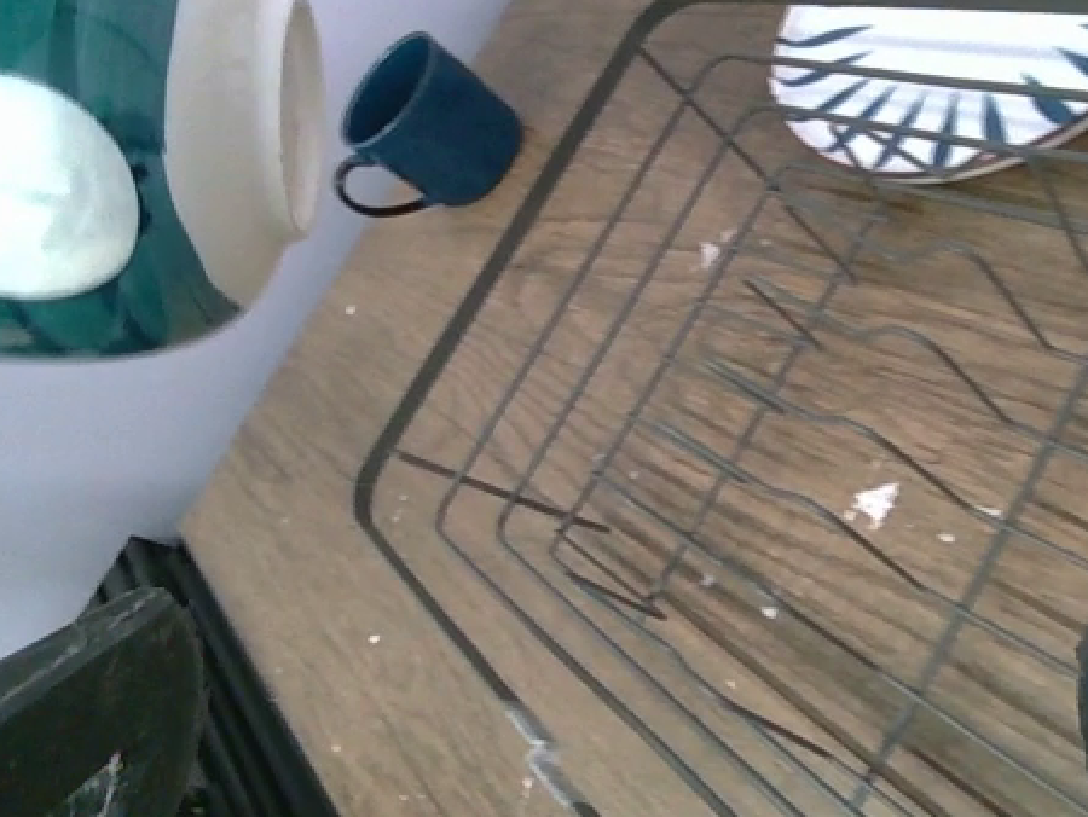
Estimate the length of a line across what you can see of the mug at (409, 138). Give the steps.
True size ~ 11.1 cm
Edges: (355, 89), (477, 200)
Size in the image = sqrt((477 - 355)**2 + (200 - 89)**2) = 165 px
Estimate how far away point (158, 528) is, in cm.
75.6
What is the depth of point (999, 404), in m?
0.338
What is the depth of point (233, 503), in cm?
65.9
